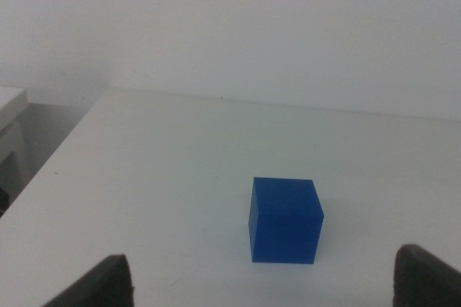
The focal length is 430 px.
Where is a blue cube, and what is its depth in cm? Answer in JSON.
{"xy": [285, 218], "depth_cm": 31.6}
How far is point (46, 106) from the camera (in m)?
0.650
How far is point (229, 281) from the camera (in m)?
0.327
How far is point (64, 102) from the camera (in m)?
0.645
